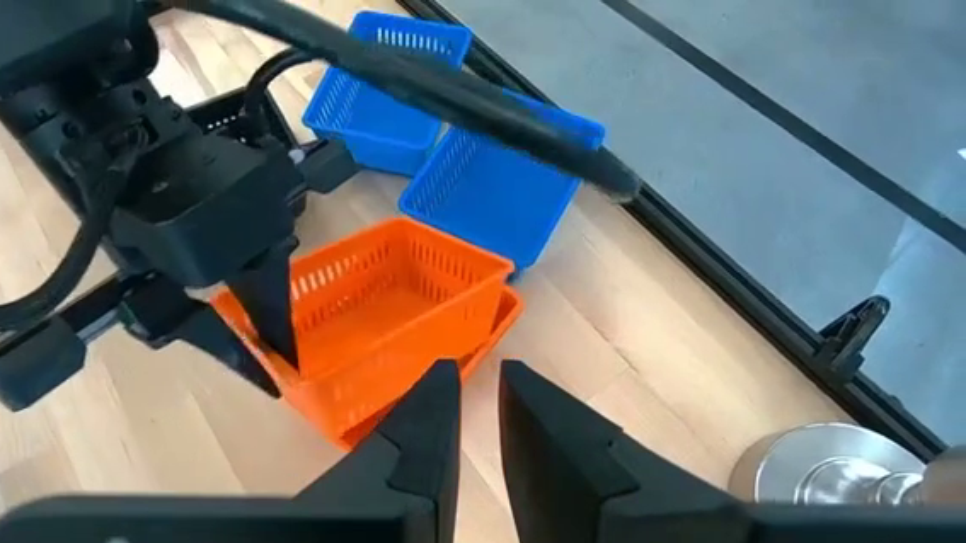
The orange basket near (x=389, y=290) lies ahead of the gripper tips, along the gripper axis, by 28.9 cm.
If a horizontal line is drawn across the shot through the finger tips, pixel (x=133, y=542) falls below it.
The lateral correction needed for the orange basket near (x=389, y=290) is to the left.
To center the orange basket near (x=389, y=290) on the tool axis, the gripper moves 3.4 cm to the left and 7.5 cm down.
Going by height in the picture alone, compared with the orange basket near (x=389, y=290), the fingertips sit lower.
